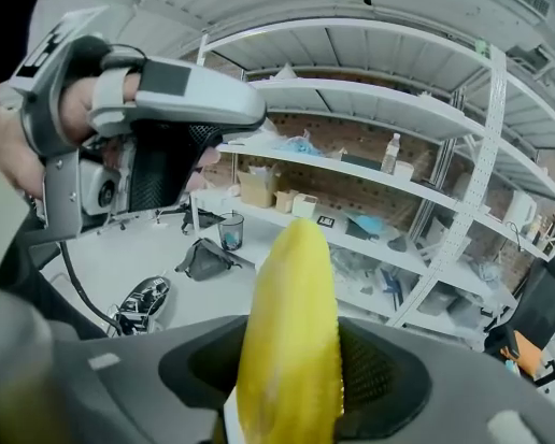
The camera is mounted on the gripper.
Query: Please report how much more distance separates the camera from pixel [161, 272] than from pixel [328, 225]. In millimetres, please. No need to be exact.
Result: 223 mm
Query: Please report how much more distance separates the camera from pixel [205, 300] than from pixel [325, 167]. In millimetres, please. No need to be exact.
Result: 258 mm
Query: Please report how much more distance separates the camera from pixel [261, 213] than from pixel [375, 166]. In millimetres, please. No need to be exact.
Result: 409 mm
